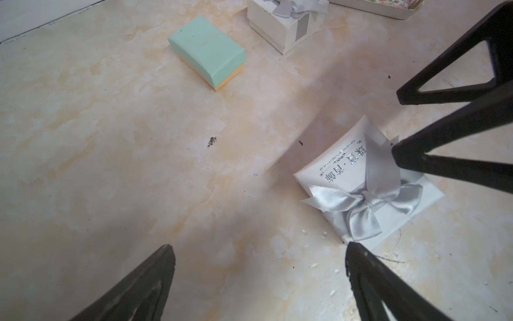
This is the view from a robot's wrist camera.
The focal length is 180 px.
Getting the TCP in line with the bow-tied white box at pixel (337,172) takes 6.1 centimeters right and 1.3 centimeters up.
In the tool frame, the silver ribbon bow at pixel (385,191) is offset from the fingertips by 8.9 centimeters right, 0.9 centimeters up and 3.9 centimeters forward.
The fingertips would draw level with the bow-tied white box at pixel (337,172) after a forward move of 5.5 centimeters.
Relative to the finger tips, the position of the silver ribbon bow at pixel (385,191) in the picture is higher.
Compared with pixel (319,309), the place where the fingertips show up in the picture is higher.
